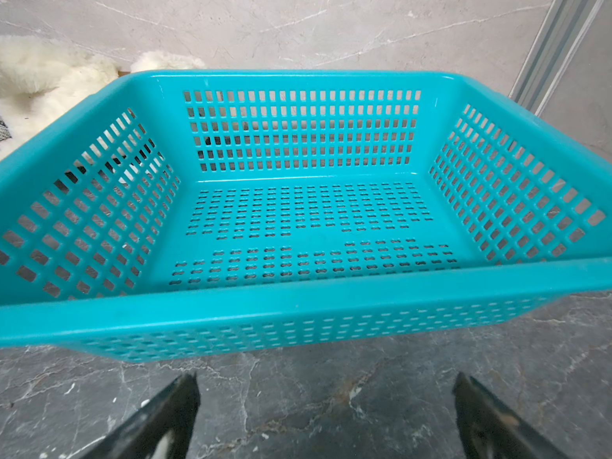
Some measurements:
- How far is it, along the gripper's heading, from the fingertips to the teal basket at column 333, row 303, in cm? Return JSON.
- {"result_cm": 1.4}
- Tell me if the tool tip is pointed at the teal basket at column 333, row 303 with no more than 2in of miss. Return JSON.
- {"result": true}
